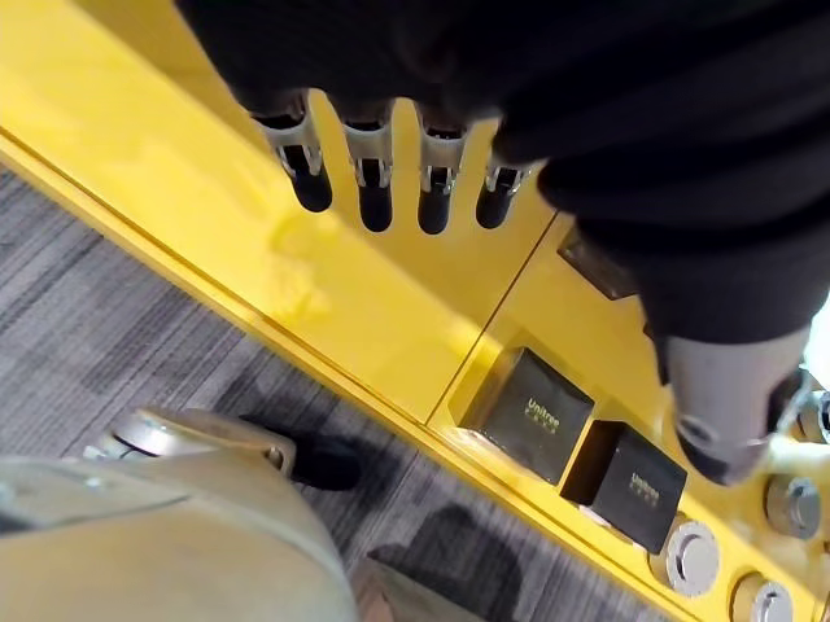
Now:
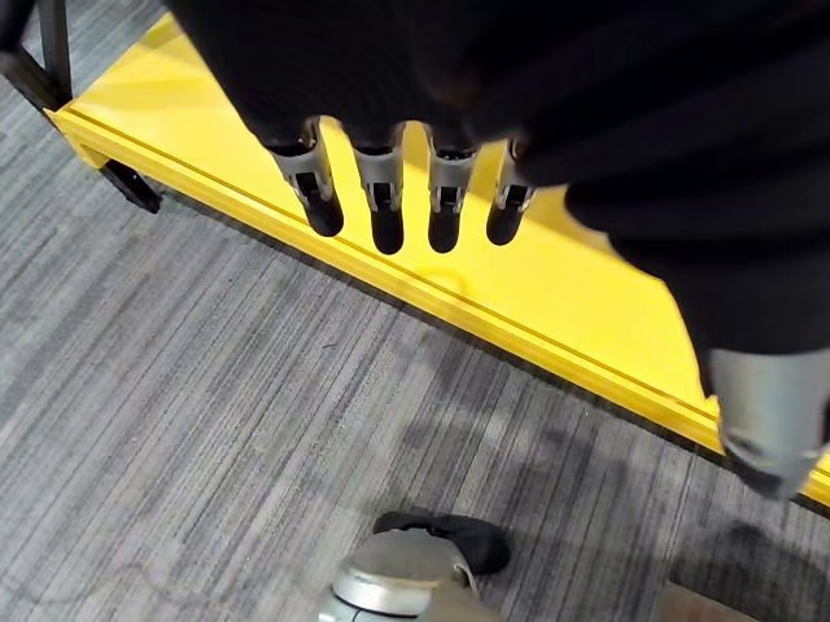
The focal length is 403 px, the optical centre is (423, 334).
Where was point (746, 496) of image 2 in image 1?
[466, 480]
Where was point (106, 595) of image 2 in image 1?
out of view
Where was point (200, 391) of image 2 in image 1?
out of view
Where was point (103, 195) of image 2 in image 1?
out of view
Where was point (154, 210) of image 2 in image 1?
out of view
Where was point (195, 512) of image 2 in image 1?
out of view
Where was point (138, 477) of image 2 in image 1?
out of view
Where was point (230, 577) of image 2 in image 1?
out of view
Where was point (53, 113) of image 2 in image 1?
out of view
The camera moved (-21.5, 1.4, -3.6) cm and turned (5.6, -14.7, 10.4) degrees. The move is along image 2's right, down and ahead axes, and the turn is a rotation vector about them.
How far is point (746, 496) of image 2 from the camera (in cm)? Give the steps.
Match in image 1: (466, 480)
Lens distortion: small
With the camera's turn undone = (466, 480) rotated by (-5.6, 14.7, -10.4) degrees = (613, 518)
Parallax in x = 613 - 746 = -133 px
Pixels from centre = 613 - 423 = 190 px
Depth = (focal length * move right - pixels from centre * move ahead) / parallax = (403 * (-21.5) - 190 * (-3.6)) / (-133) = (-8664.5 - (-684)) / (-133) = -7980.5 / (-133) = 60.0 cm
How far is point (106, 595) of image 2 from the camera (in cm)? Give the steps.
Match in image 1: out of view, so can't triangulate
Estimated depth ≈ 51.7 cm
